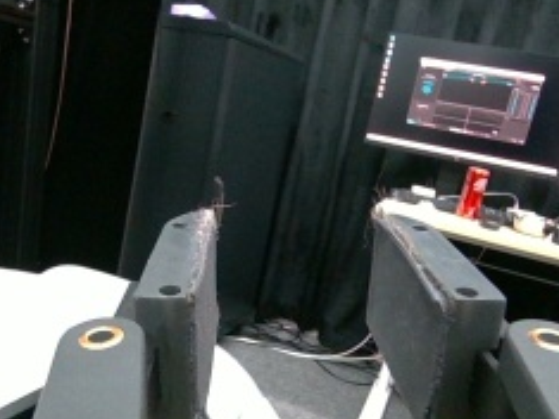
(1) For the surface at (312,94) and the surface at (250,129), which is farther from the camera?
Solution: the surface at (312,94)
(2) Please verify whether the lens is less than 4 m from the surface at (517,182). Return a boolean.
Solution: true
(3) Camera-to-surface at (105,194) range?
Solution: around 1.44 m
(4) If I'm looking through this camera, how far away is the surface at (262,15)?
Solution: around 2.12 m
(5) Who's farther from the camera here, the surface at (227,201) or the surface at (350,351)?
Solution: the surface at (350,351)
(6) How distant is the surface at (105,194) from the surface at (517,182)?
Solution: around 1.32 m
